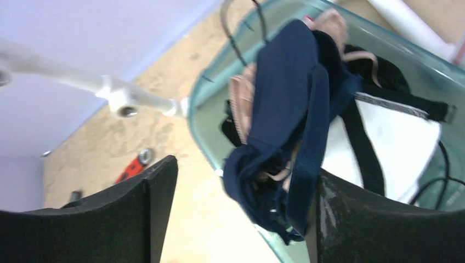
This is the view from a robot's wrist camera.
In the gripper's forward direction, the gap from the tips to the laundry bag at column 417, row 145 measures 5.4 centimetres.
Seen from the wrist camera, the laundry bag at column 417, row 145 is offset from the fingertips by 17.7 centimetres right.
